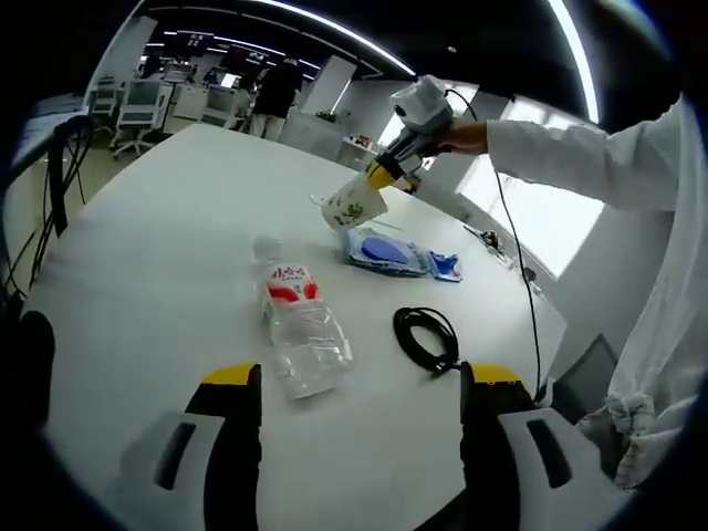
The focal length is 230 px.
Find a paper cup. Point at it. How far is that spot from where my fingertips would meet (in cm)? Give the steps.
Where the fingertips would meet: pixel (356, 353), depth: about 12.4 cm
Paper cup: pixel (357, 204), depth: about 32.7 cm
Ahead = object depth - fingertip depth = 32.7 - 12.4 = 20.3 cm
Right of the fingertips: about -0.2 cm
Down from the fingertips: about -13.6 cm
Total distance = sqrt(ahead^2 + right^2 + down^2) = sqrt(20.3^2 + (-0.2)^2 + (-13.6)^2) = 24.4 cm
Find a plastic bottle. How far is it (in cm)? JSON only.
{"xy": [313, 353], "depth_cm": 17.4}
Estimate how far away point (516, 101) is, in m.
2.061
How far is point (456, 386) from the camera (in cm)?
26.0
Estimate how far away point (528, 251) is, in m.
2.023
